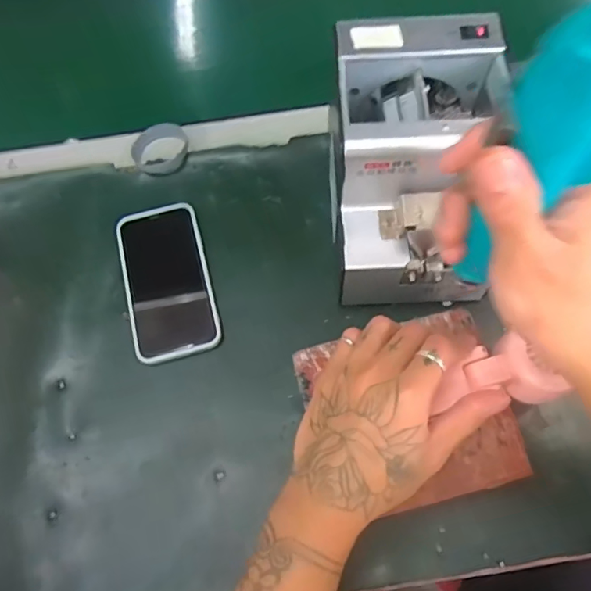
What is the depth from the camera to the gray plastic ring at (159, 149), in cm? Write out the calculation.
Edge pixels: (130, 150), (187, 150)
Actual size parallel to the image plane ≈ 5.8 cm
Size in pixels = 187 − 130 = 57 px
Focal length ≈ 520 px
Distance from the camera = focal length × actual size / size in pixels = 520 × 5.8 / 57 = 52.9 cm
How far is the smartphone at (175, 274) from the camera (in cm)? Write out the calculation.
Edge pixels: (149, 209), (183, 357)
Actual size parallel to the image plane ≈ 13.7 cm
Size in pixels = √((183 − 149)² + (357 − 209)²) = 152 px
Distance from the camera = focal length × actual size / size in pixels = 520 × 13.7 / 152 = 46.9 cm
